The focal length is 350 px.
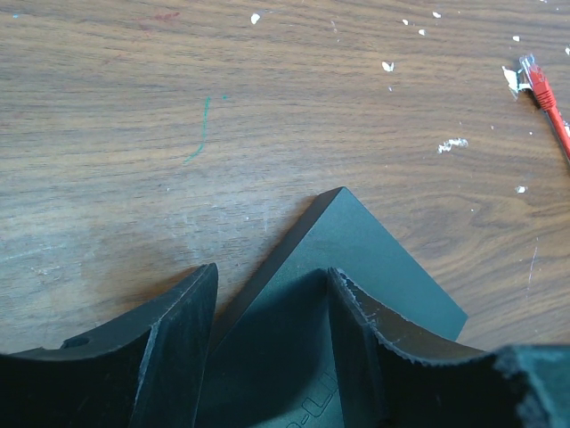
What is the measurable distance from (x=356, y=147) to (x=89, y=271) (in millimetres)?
145

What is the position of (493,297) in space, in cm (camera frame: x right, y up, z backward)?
(13.3, -5.3, -22.5)

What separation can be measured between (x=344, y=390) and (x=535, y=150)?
0.249m

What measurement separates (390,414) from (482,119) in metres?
0.234

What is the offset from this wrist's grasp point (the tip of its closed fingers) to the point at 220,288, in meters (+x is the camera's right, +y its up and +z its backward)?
(-0.024, -0.008, -0.011)

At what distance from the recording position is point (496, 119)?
0.244 meters

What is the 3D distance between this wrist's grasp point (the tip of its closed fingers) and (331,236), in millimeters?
31

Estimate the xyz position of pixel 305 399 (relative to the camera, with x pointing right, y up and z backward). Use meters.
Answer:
(0.006, -0.076, -0.142)

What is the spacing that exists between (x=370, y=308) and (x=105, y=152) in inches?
4.90

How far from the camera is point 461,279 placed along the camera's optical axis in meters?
0.216

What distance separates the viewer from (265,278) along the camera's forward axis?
14.7cm

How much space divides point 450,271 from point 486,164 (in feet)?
0.266

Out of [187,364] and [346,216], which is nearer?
[187,364]

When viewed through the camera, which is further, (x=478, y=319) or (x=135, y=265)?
(x=478, y=319)

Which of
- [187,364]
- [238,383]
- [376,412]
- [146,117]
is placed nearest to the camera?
[376,412]

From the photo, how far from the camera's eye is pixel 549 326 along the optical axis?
0.243 m

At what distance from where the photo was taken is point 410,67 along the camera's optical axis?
21.7 cm

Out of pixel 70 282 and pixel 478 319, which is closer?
pixel 70 282

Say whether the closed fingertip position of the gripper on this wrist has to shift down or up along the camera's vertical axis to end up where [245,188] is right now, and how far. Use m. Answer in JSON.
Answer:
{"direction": "up", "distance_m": 0.038}

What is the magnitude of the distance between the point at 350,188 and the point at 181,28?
0.116 meters

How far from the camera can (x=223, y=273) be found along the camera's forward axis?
0.160 m

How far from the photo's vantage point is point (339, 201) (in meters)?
0.157

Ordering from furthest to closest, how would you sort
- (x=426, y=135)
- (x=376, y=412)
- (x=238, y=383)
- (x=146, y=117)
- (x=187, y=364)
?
1. (x=426, y=135)
2. (x=146, y=117)
3. (x=238, y=383)
4. (x=187, y=364)
5. (x=376, y=412)

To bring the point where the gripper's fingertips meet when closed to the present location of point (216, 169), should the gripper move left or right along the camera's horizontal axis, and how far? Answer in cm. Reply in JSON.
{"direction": "left", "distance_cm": 2.7}

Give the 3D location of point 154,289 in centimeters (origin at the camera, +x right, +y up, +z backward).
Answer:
(-5.8, -3.1, -14.8)

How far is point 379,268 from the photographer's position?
0.162 m

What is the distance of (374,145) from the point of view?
0.657ft
